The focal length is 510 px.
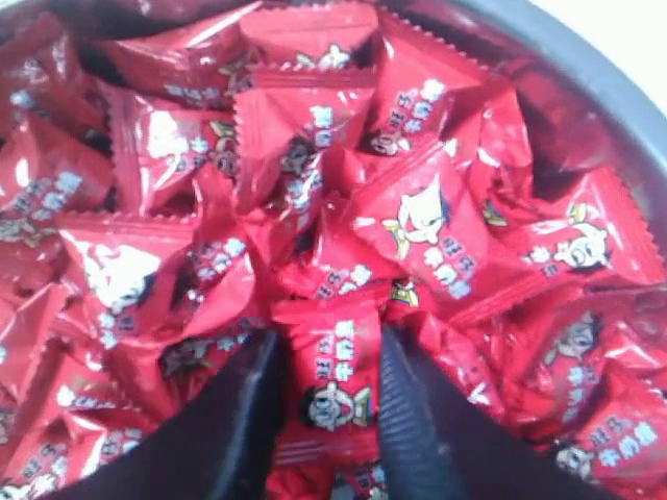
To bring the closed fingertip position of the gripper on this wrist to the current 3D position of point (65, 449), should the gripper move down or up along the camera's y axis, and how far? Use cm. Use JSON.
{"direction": "down", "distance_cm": 2.2}

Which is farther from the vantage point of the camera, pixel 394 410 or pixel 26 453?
pixel 26 453

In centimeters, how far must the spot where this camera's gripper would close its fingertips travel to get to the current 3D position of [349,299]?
1.6

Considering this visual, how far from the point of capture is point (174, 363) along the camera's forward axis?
4.69 inches

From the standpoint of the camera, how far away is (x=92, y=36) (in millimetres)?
118

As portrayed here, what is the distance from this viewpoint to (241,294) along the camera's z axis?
0.123m

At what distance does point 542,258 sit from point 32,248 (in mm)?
124

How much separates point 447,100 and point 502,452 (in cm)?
8.0

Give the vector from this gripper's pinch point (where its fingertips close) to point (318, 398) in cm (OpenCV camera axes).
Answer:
(-0.3, 0.7, -0.2)

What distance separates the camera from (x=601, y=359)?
125 millimetres

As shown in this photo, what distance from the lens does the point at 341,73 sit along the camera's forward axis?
0.387 ft

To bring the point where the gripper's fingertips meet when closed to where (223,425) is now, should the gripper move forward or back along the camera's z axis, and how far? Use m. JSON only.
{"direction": "back", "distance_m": 0.044}

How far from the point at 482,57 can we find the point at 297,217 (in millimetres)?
57

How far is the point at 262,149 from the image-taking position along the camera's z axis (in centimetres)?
11.0

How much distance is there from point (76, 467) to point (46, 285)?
0.042 m

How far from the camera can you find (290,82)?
117 millimetres

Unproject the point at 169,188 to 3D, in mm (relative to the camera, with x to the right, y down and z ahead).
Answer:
(-39, -10, 125)

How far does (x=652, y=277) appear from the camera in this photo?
12.2 cm

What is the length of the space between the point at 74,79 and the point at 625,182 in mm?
128

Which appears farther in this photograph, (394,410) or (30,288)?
(30,288)

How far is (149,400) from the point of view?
0.378ft

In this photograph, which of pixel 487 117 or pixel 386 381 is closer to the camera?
pixel 386 381

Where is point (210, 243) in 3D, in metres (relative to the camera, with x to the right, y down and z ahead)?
(-0.029, 0.004, 0.123)

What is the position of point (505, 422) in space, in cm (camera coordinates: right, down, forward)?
(4.0, 4.4, 11.8)

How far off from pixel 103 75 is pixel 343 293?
0.255ft
